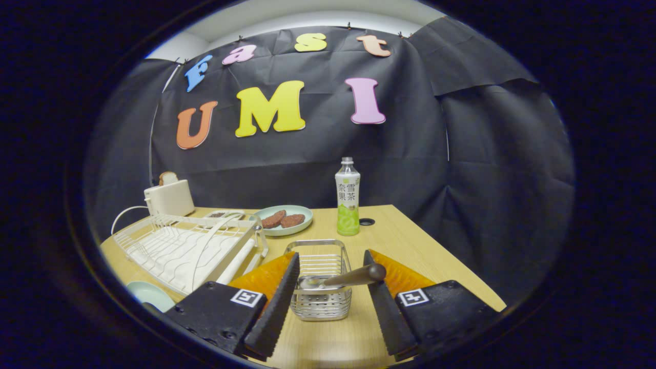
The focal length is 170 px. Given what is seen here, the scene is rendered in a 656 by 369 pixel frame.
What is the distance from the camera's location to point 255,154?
26.41 inches

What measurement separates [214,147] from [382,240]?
33.37 inches

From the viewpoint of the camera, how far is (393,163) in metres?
0.70

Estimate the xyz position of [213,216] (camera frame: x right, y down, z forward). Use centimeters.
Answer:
(-45.9, 12.1, 50.5)

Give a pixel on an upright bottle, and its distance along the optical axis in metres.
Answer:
(347, 197), 0.376 metres

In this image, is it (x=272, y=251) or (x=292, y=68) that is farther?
(x=292, y=68)

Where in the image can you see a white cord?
(120,214)

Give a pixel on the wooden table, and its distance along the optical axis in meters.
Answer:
[410,241], 0.333 meters

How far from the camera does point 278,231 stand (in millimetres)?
389

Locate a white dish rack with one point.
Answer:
(179, 246)

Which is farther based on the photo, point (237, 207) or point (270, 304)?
point (237, 207)

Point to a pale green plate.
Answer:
[148,294]

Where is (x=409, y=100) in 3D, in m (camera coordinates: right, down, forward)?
(0.382, -0.501, 0.640)

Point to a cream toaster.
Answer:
(169, 197)

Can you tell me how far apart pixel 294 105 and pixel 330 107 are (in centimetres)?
16.6

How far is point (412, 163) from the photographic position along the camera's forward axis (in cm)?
69.6

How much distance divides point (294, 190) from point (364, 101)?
22.17 inches

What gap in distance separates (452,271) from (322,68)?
0.98m

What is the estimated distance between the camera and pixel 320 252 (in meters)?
0.33

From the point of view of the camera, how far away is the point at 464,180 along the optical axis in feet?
1.89

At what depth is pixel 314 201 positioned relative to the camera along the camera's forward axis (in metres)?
0.72

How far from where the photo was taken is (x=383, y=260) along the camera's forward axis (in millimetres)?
123

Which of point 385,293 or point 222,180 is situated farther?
point 222,180
